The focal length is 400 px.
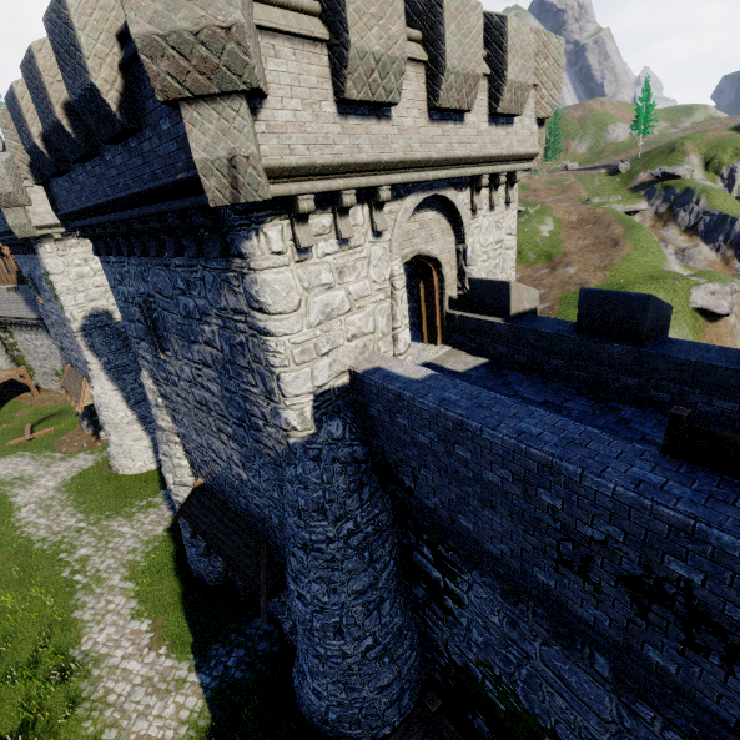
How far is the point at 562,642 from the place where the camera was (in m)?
6.50

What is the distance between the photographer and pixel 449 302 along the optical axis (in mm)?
11572

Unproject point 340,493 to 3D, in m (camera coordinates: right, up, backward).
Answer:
(-0.64, -2.64, -8.50)

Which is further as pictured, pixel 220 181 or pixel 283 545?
pixel 283 545

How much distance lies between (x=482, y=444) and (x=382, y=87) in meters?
6.13

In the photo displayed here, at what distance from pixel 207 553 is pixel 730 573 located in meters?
13.7

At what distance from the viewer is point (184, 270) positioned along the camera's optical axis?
8.80 meters

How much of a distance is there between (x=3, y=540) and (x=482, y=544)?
25394 millimetres

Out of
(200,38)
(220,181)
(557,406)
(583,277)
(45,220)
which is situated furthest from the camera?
(583,277)

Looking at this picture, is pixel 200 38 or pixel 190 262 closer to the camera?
pixel 200 38

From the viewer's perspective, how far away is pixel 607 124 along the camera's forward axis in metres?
75.9

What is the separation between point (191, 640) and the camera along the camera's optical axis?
14.3 metres

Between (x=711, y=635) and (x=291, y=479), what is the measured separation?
6867 millimetres

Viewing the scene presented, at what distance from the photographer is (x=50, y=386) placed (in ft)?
126

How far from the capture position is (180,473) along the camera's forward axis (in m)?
15.2

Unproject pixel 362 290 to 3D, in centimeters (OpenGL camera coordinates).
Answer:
(-16, 169, -851)

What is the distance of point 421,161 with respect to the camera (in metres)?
8.33

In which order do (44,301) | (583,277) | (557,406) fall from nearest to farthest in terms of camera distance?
(557,406) → (44,301) → (583,277)

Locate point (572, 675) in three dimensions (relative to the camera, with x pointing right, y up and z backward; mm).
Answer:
(3503, -5305, -6859)

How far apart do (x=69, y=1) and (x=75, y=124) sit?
2.72 metres

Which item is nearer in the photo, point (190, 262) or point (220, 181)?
point (220, 181)

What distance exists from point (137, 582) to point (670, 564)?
19.6m

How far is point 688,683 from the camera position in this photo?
4543mm
